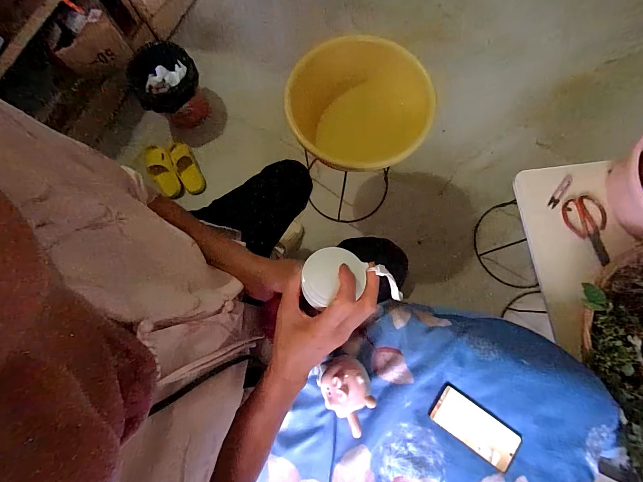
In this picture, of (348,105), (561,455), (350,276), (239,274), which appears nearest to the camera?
(350,276)

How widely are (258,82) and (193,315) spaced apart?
1471mm

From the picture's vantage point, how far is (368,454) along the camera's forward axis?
58.2cm

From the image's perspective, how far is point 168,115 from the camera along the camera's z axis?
1.324 meters

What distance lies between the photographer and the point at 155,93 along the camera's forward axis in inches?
49.63

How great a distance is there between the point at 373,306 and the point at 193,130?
136.1 centimetres

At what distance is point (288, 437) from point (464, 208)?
106.7 cm

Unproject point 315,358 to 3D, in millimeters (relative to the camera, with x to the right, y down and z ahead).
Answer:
(-7, 137, 362)

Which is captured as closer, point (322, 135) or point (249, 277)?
point (249, 277)

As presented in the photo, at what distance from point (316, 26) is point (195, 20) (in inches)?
23.83

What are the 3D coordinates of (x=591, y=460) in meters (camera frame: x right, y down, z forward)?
(0.492, 0.399, 0.568)

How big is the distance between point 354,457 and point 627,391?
57.5cm

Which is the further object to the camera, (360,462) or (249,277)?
(360,462)

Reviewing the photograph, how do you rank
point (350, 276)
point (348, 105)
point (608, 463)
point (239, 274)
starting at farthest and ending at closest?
point (608, 463) > point (348, 105) > point (239, 274) > point (350, 276)

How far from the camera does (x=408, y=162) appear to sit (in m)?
1.355

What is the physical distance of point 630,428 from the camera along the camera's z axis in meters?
0.603

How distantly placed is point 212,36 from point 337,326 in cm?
167.2

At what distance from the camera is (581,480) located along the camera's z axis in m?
0.565

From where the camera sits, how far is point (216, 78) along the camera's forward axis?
1.510 m

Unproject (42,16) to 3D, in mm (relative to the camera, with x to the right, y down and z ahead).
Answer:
(-934, -752, 1044)

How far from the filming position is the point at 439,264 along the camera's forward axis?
1281 mm

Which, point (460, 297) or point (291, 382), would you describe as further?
point (460, 297)

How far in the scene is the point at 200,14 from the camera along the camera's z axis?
4.756ft
